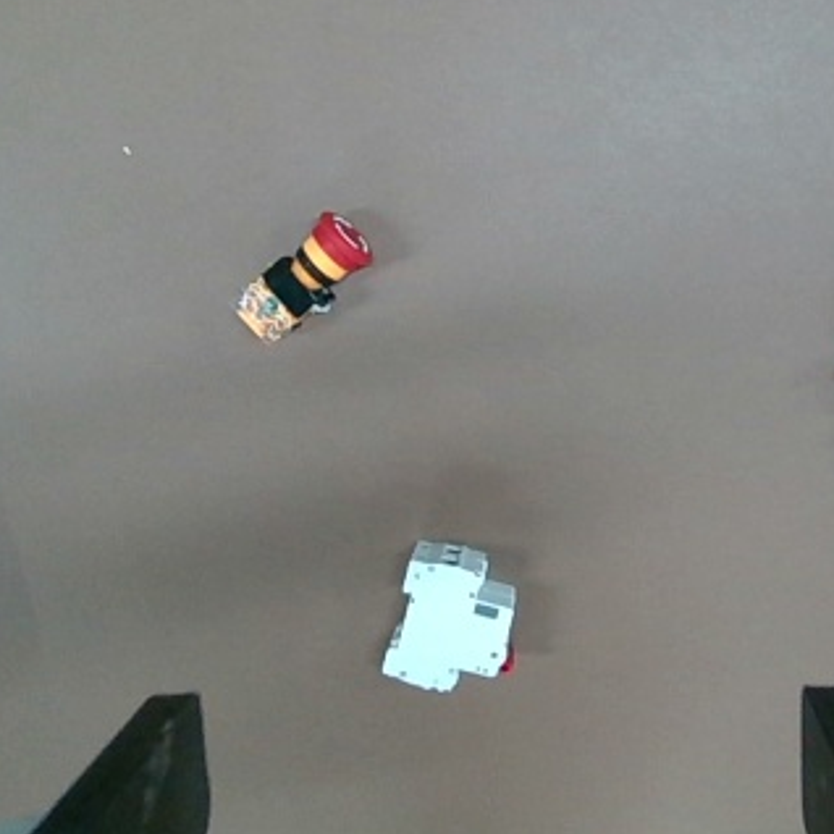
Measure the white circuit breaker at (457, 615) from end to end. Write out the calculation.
Physical size ≈ 8.4 cm
Endpoints: (438, 692), (474, 552)
Size in the image = √((474 − 438)² + (692 − 552)²) = 145 px
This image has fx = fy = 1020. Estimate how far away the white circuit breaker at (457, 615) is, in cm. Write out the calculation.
Depth = focal length × physical size / size in the image = 1020 × 8.4 / 145 = 59.1 cm
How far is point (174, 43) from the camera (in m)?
0.572
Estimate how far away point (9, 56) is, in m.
0.573
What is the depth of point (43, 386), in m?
0.603
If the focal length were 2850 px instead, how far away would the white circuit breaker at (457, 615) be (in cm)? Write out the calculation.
Depth = focal length × physical size / size in the image = 2850 × 8.4 / 145 = 165.1 cm
